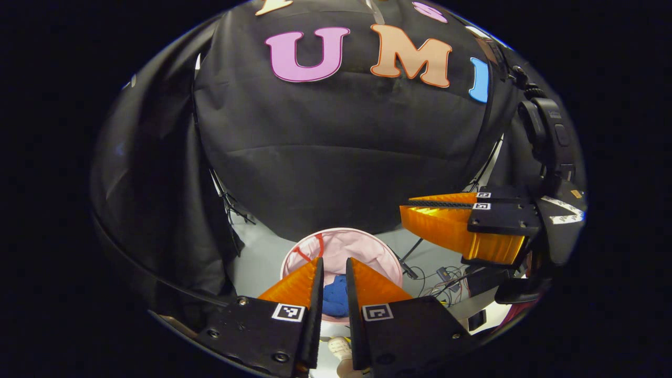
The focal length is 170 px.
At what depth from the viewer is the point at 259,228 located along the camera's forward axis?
79.8 cm

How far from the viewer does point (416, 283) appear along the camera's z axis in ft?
2.567

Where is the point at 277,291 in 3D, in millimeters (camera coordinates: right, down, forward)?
(-37, 70, 83)

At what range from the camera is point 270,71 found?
253mm

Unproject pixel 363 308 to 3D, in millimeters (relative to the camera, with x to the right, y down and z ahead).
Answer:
(13, 63, 62)

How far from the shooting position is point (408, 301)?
0.062m

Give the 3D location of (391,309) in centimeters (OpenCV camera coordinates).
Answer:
(2.7, 6.4, 5.8)

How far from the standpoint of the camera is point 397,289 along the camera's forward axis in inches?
3.42

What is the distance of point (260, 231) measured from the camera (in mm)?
793

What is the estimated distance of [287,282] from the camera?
0.095m

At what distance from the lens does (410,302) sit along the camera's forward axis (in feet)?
0.199

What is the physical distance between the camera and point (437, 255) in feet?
2.724
